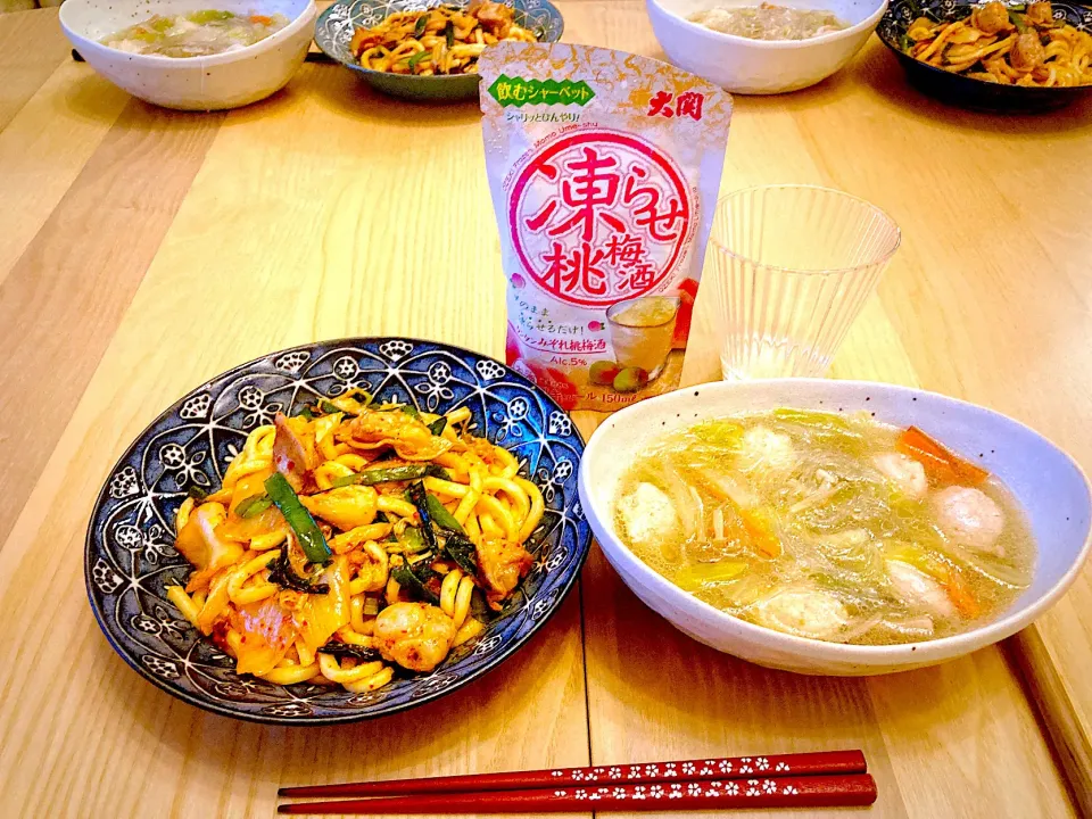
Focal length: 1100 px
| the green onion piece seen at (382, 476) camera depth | 19.2 inches. |
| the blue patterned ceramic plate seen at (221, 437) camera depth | 19.8 inches. |
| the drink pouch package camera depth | 19.0 inches. |
